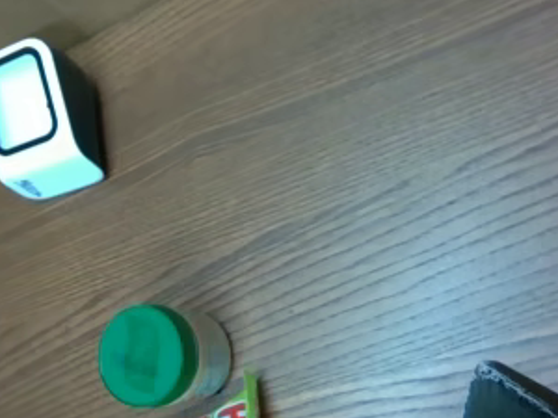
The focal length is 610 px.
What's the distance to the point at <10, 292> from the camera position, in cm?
Close to 54.3 centimeters.
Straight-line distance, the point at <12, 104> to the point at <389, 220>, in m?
Estimated: 0.325 meters.
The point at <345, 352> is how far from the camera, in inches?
Maybe 17.2 inches.
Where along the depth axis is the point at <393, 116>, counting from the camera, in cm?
Looks like 46.3 centimeters.
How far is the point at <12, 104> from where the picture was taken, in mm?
Estimated at 491 millimeters.
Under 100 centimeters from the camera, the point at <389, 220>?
Yes.
